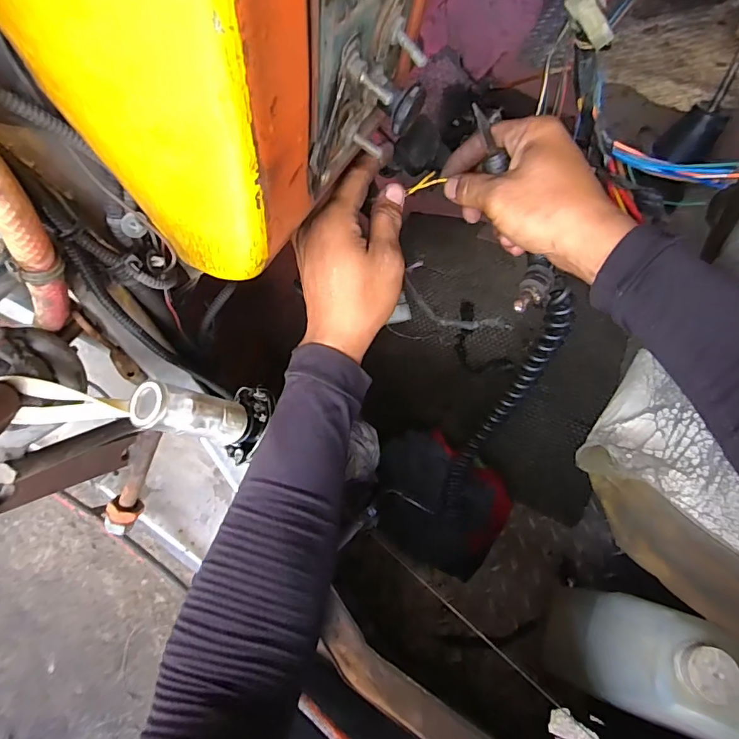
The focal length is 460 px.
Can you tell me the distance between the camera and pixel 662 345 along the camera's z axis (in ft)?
0.871

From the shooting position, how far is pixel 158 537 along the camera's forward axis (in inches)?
25.88

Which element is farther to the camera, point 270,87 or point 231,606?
point 231,606

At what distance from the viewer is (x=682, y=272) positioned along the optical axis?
0.254 meters

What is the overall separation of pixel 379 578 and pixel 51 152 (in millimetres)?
531

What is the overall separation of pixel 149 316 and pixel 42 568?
118.4 centimetres

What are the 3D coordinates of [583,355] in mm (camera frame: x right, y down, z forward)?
(315, -20, 683)

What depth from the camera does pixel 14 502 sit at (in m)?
0.342

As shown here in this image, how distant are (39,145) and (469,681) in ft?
1.972

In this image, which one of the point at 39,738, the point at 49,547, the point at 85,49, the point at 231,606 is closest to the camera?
the point at 85,49

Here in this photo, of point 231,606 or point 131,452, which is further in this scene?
point 131,452

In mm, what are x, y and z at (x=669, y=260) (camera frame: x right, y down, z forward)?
(166, -61, 257)

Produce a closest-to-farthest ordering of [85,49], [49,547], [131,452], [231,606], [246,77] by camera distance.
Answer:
[246,77] < [85,49] < [231,606] < [131,452] < [49,547]

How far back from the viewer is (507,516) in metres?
0.579

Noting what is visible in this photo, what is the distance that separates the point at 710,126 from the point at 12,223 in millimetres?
893

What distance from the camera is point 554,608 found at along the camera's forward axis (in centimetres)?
52.5

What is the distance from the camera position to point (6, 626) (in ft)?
3.693

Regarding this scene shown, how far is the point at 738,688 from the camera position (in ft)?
0.921

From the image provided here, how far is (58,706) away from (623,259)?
138.1cm

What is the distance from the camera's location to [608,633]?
0.374 m

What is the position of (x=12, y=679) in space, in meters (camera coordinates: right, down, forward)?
(-0.816, 0.710, 1.060)

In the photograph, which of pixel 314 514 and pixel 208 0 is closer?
pixel 208 0

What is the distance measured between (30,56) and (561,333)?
1.239 ft
